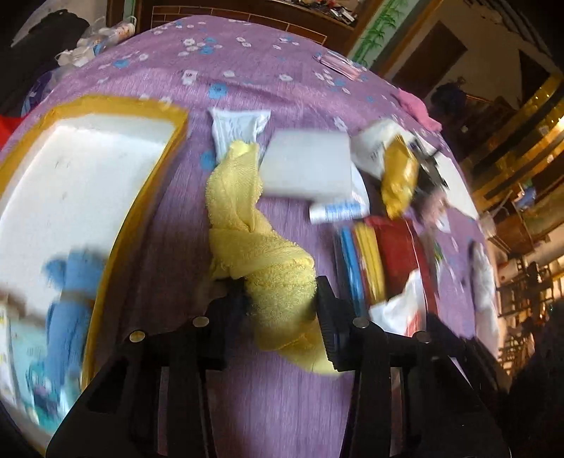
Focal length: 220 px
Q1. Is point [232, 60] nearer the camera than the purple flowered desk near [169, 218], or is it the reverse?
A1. The purple flowered desk near [169, 218]

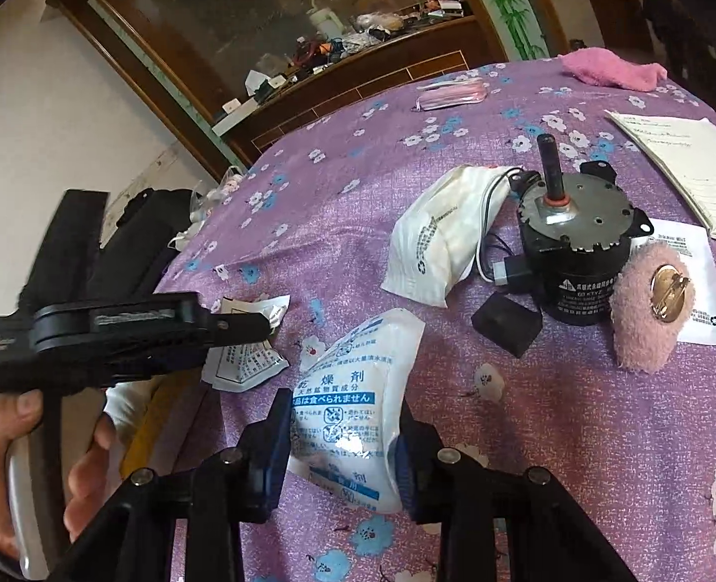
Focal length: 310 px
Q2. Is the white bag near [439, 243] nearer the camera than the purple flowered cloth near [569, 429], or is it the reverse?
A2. The purple flowered cloth

